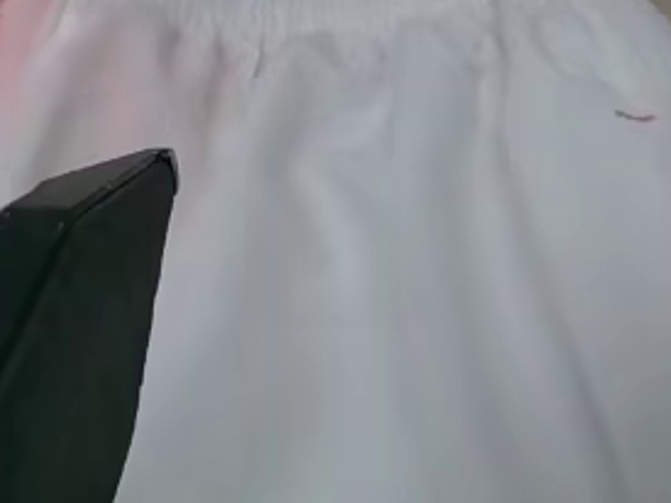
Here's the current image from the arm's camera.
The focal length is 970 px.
- the surface at (62,279)–the surface at (64,13) distance: 215 mm.
- the surface at (3,50) observed depth: 266 mm.
- the surface at (535,147)–the surface at (294,286) distance: 69 mm.
- distance camera to the surface at (1,423): 66 mm.
- distance camera to the surface at (64,13): 270 mm.
- closest to lens, the surface at (257,316) or the surface at (62,279): The surface at (62,279).
- camera depth of the surface at (294,286): 220 mm.
